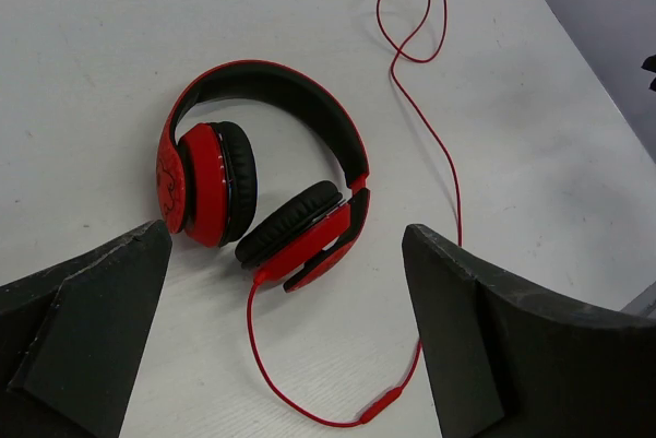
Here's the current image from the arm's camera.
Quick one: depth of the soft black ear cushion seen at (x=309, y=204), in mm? 278 millimeters.
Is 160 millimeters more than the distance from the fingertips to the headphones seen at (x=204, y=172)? Yep.
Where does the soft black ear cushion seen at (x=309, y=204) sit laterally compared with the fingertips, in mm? 11 millimeters right.
